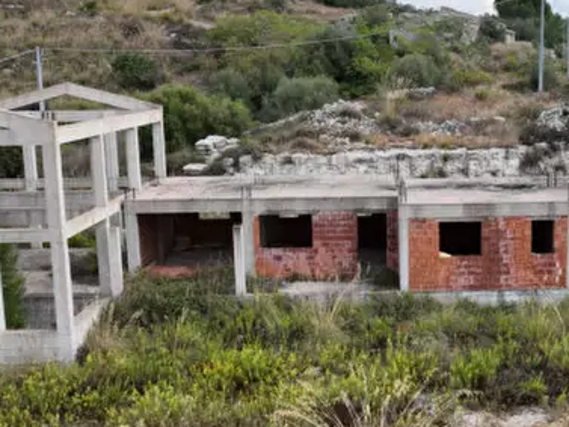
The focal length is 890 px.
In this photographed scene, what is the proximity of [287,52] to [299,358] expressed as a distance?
30.2 meters

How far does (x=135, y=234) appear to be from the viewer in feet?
52.2

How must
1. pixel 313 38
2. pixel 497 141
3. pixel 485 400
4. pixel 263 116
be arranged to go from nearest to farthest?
pixel 485 400
pixel 497 141
pixel 263 116
pixel 313 38

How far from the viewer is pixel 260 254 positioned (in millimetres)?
15554

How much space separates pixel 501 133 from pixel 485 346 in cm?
1841

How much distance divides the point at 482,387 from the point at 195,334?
4128 mm

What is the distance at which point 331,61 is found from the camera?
129 feet

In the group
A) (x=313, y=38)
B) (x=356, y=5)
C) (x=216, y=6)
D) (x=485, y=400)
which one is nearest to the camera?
(x=485, y=400)

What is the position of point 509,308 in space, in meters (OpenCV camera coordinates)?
(3.53, 1.49, 13.62)

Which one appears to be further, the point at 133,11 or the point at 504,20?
the point at 504,20

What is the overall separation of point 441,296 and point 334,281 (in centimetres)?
202

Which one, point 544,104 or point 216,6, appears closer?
point 544,104

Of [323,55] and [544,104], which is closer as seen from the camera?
[544,104]

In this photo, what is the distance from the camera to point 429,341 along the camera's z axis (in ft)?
38.4

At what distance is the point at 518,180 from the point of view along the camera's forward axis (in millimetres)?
17614

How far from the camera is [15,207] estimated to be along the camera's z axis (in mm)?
15250

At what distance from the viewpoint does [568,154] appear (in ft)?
87.5

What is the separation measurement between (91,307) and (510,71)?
103ft

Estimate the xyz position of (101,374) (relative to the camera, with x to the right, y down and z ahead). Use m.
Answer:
(-2.22, 2.01, 11.41)

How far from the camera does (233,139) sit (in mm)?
29762

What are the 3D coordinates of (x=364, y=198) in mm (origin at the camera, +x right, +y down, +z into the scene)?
(1372, -258, 15128)

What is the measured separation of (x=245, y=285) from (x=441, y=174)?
11569mm

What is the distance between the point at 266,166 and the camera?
2659 cm
